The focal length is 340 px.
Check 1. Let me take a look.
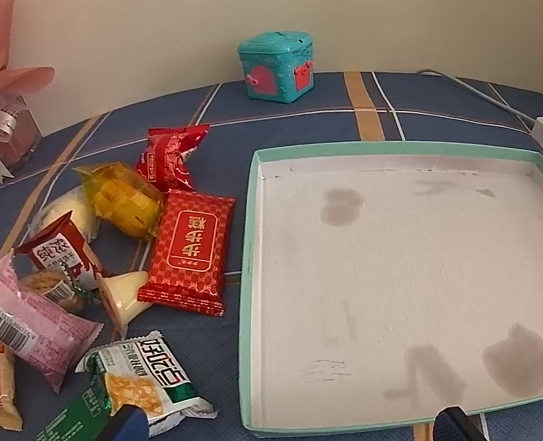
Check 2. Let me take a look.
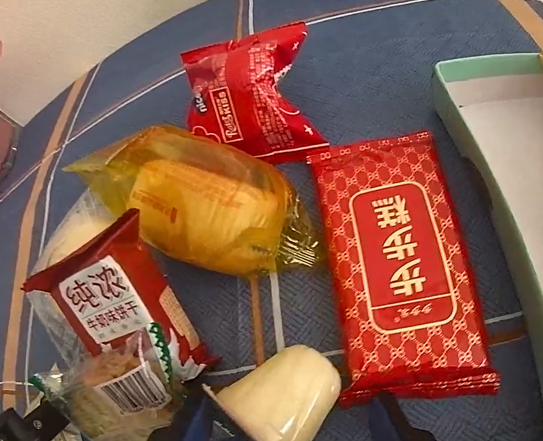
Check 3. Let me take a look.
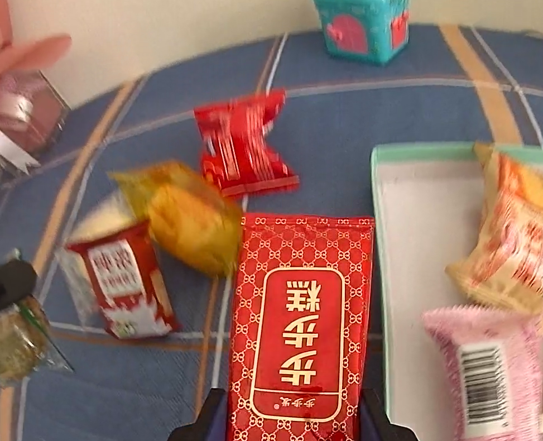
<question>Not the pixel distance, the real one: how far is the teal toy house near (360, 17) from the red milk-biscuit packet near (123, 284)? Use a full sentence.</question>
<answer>The red milk-biscuit packet near (123, 284) lies at a distance from the teal toy house near (360, 17) of about 12.5 inches.</answer>
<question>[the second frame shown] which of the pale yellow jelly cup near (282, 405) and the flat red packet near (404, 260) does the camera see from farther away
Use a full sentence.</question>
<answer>Of the pair the pale yellow jelly cup near (282, 405) and the flat red packet near (404, 260), the one farther out is the flat red packet.</answer>
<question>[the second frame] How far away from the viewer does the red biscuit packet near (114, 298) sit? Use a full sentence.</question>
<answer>Looking through the camera, the red biscuit packet near (114, 298) is about 4.6 inches away.</answer>
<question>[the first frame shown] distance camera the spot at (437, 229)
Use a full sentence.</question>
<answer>Measured from the camera, the spot at (437, 229) is 9.8 inches away.</answer>
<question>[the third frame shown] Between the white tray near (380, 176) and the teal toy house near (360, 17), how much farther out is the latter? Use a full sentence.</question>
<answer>Compared with the white tray near (380, 176), the teal toy house near (360, 17) is farther from the lens by 2.6 inches.</answer>
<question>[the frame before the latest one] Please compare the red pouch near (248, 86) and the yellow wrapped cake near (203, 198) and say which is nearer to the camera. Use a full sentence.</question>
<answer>Of the two, the red pouch near (248, 86) and the yellow wrapped cake near (203, 198), the one nearest the camera is the yellow wrapped cake.</answer>
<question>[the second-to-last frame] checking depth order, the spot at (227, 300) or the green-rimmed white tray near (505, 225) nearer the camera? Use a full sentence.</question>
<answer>Checking the spot at (227, 300) against the green-rimmed white tray near (505, 225), the one with less depth is the green-rimmed white tray near (505, 225).</answer>
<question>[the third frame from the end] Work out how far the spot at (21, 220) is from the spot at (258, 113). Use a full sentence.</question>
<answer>The straight-line distance between the spot at (21, 220) and the spot at (258, 113) is 13.2 inches.</answer>
